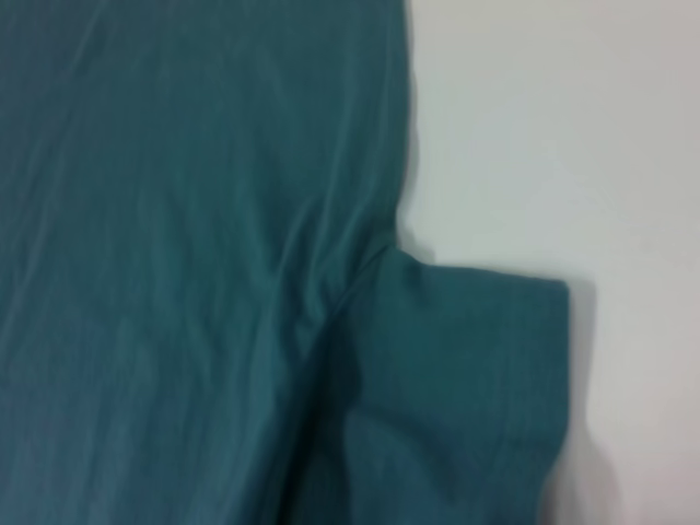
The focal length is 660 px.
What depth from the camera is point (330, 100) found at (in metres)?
0.34

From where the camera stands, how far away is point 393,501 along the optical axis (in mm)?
235

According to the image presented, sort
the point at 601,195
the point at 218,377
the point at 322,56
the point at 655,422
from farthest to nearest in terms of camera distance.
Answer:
the point at 322,56 → the point at 218,377 → the point at 601,195 → the point at 655,422

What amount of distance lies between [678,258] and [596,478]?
0.261 ft

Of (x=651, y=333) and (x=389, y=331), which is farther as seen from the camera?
(x=389, y=331)

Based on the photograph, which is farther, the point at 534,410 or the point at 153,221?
the point at 153,221

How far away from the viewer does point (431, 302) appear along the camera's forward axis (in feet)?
0.85

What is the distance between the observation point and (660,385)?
8.44 inches

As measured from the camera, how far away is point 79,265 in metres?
0.37

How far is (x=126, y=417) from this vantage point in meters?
0.31

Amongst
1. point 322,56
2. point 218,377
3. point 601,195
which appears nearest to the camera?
point 601,195

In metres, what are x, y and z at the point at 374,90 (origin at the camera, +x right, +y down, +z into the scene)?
(0.009, -0.086, 0.328)

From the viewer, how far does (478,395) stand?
0.786 ft

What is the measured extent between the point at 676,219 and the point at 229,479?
0.626 ft

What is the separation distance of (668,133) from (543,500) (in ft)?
0.46

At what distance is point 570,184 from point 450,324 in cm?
7.2

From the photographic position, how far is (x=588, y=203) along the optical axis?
0.826 feet

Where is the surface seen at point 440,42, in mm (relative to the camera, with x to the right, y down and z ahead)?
(40, -107, 321)

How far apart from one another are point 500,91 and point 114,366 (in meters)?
0.22

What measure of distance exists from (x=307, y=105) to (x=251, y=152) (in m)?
0.04

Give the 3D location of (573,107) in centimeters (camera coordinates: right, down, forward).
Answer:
(8.8, -6.4, 27.3)

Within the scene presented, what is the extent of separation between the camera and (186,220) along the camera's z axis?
34.8 centimetres

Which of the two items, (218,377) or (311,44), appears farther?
(311,44)
